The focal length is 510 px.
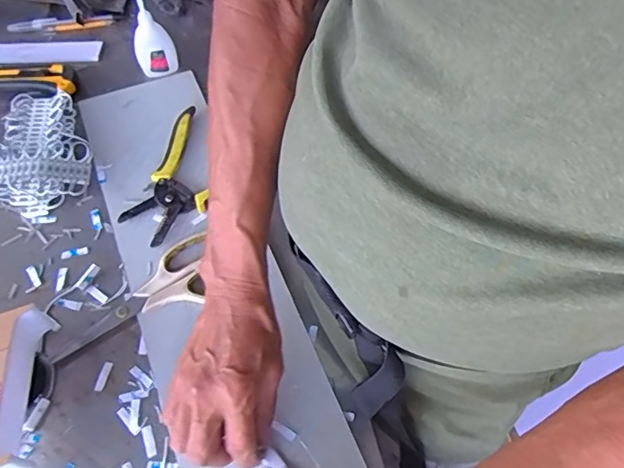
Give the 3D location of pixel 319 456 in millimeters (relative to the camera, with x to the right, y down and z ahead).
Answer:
(6, 185, 424)

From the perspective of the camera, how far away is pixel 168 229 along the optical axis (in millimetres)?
523

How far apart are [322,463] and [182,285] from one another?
0.668ft

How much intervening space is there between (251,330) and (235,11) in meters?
0.23

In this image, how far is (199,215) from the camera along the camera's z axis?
0.54 meters

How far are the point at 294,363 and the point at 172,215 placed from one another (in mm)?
199

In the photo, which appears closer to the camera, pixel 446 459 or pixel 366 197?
pixel 366 197

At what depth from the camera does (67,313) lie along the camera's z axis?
0.49 meters

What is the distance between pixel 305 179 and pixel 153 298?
24.0 cm

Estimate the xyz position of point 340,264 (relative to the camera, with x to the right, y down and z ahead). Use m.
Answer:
(0.018, 0.018, 0.310)

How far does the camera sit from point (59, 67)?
62.1 centimetres

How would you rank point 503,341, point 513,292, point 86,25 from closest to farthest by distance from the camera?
point 513,292
point 503,341
point 86,25

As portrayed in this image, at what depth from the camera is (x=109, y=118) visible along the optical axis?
60.0cm

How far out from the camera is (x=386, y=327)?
0.31 metres

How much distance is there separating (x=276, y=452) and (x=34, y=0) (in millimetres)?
663

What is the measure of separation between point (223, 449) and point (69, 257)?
10.20 inches

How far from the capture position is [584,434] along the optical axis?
0.29m

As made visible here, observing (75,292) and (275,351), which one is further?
(75,292)

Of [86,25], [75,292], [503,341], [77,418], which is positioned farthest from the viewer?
[86,25]

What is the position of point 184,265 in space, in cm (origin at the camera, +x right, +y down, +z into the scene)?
(-12.4, 3.0, 50.4)

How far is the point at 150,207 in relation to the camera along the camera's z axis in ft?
1.77

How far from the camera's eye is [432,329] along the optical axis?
0.955 feet
